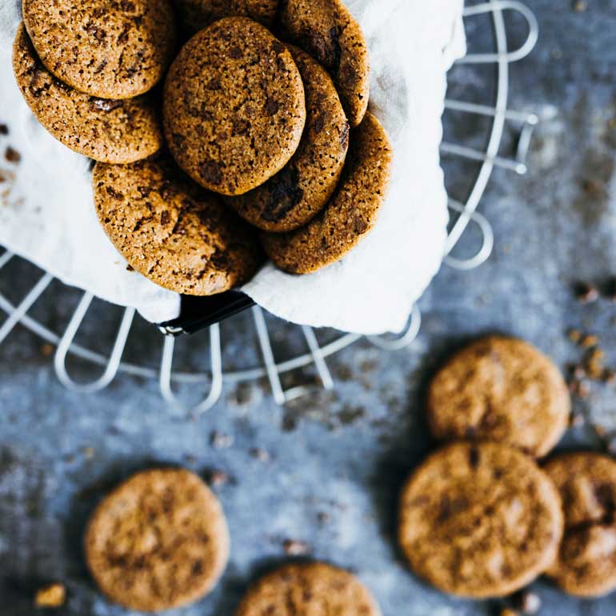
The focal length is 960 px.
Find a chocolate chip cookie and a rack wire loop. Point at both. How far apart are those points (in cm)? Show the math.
Chocolate chip cookie: pixel (306, 162), depth ≈ 32.0 cm
Rack wire loop: pixel (112, 357), depth ≈ 43.6 cm
Gap across the image ≈ 11.3 cm
Depth gap = 43.6 − 32.0 = 11.6 cm
Distance = √(gap across the image² + depth gap²) = √(11.3² + 11.6²) = 16.2 cm
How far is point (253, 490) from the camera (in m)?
0.443
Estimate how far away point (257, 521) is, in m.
0.443
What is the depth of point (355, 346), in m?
0.442
